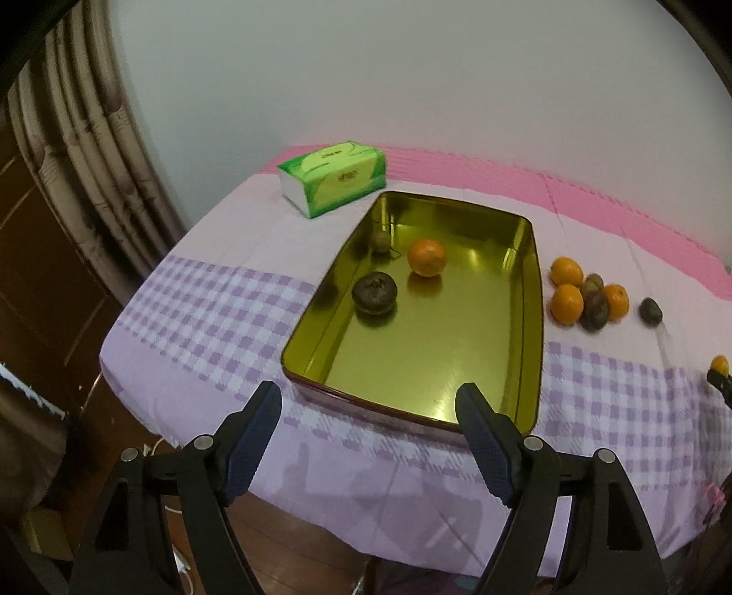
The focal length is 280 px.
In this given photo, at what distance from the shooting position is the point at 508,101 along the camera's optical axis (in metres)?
0.351

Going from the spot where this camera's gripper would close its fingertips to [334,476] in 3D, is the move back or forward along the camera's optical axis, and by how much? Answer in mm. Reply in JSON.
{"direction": "forward", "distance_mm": 45}

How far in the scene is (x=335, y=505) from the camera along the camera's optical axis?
0.162 meters

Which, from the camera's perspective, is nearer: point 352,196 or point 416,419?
point 416,419

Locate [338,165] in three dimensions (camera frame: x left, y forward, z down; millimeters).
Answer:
(37, 338, -190)

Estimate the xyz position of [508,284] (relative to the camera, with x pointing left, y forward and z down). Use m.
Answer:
(-0.148, 0.267, -0.025)

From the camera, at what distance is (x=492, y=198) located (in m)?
0.373

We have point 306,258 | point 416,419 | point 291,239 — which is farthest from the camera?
point 291,239

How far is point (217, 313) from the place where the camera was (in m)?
0.274

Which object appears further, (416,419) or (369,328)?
(369,328)

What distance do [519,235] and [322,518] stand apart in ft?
1.078

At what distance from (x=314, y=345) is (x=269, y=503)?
0.137 m

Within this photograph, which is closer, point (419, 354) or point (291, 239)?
point (419, 354)

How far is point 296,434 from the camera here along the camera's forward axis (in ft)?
0.644

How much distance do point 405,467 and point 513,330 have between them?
0.506ft

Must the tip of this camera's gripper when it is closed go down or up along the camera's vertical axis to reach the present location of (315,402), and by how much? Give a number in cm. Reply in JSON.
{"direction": "down", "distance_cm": 3.9}

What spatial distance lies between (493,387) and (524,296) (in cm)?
10.0

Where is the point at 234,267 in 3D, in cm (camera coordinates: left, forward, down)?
(16.4, 31.9, -5.2)

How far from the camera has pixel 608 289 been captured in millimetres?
222

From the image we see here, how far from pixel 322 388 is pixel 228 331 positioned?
144 millimetres

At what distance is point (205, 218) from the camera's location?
0.411 m

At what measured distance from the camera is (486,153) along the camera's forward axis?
45.2 centimetres

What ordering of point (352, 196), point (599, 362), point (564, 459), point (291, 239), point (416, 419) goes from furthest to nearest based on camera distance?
point (352, 196) > point (291, 239) > point (599, 362) > point (416, 419) > point (564, 459)

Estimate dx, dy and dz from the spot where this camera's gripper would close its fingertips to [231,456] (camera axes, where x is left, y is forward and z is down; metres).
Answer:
(0.038, -0.064, 0.007)

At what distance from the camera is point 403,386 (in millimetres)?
215

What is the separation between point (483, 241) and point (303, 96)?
0.494 meters

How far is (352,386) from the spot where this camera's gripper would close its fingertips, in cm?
9.3
